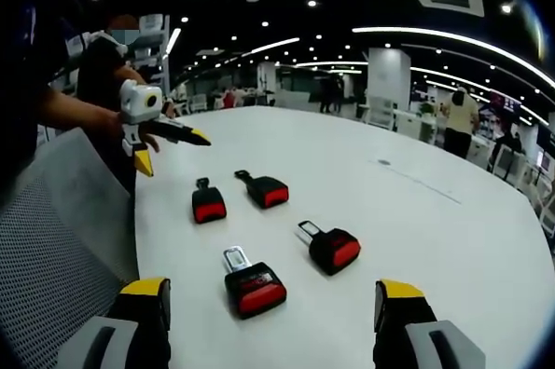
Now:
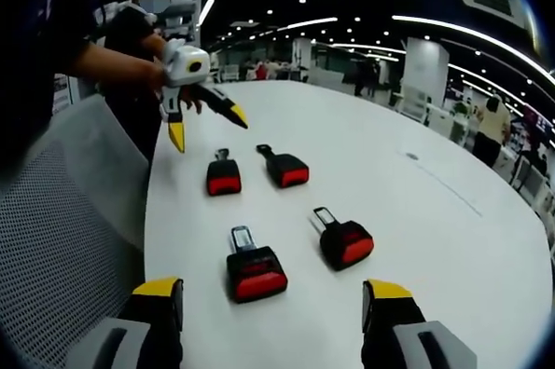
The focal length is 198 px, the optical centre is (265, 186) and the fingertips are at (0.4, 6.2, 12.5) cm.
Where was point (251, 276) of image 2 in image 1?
[251, 291]
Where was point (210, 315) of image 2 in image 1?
[217, 333]
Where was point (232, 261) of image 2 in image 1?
[230, 280]
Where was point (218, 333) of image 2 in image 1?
[228, 349]
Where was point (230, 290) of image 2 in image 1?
[233, 307]
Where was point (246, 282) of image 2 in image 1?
[247, 298]
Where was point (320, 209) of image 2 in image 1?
[304, 222]
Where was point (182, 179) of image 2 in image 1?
[168, 210]
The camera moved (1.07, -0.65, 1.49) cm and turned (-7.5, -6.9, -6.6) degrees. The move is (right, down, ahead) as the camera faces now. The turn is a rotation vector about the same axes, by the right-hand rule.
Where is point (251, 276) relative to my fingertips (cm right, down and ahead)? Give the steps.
Same point in image 1: (251, 291)
Lens distortion: too large to triangulate
Depth ~ 16.0 cm
Right of the camera ~ -1.2 cm
Down from the camera ~ 7.8 cm
Offset = (right, down, depth) - fingertips = (-1.2, 7.8, 16.0) - (0.4, 6.2, 12.5) = (-1.6, 1.6, 3.5) cm
If I closed now, would that point be between the fingertips? no
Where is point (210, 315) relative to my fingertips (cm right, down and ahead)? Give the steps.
Same point in image 1: (217, 333)
Lens distortion: too large to triangulate
Depth ~ 15.1 cm
Right of the camera ~ -5.1 cm
Down from the camera ~ 12.0 cm
Offset = (right, down, depth) - fingertips = (-5.1, 12.0, 15.1) - (0.4, 6.2, 12.5) = (-5.5, 5.8, 2.6) cm
If I closed now, would that point be between the fingertips? no
